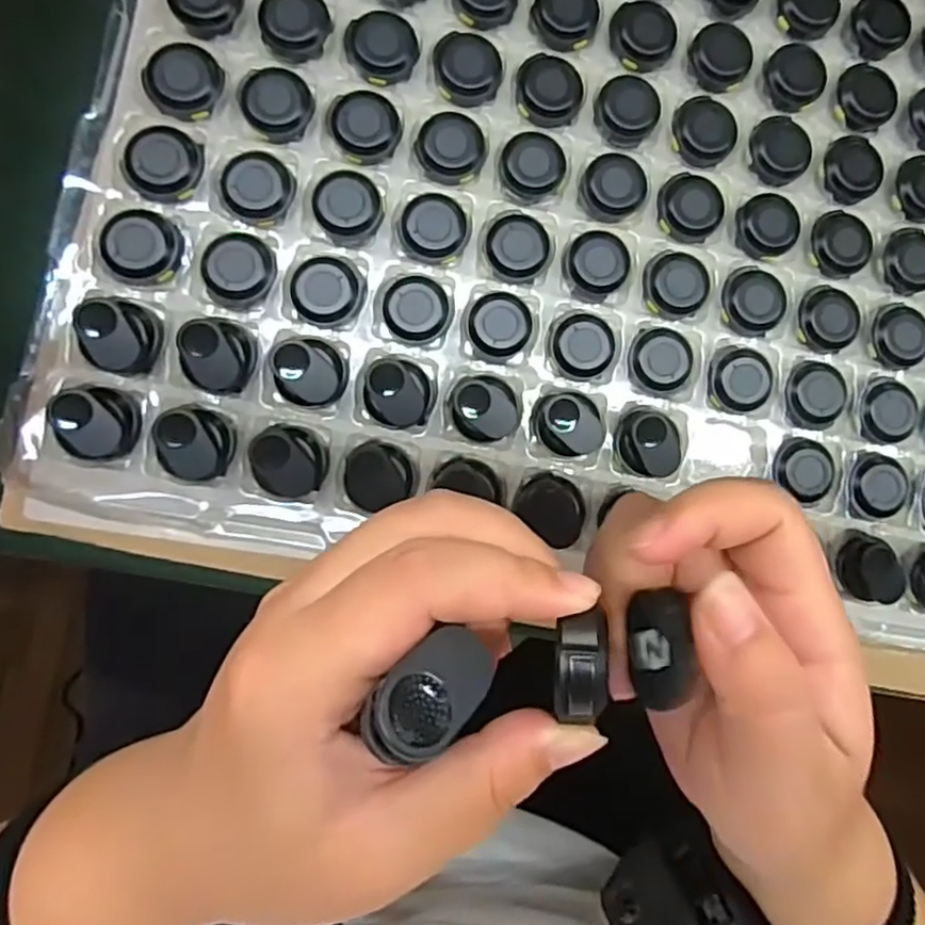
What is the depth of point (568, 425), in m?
0.28
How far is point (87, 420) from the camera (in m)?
0.26
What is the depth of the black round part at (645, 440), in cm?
29.9
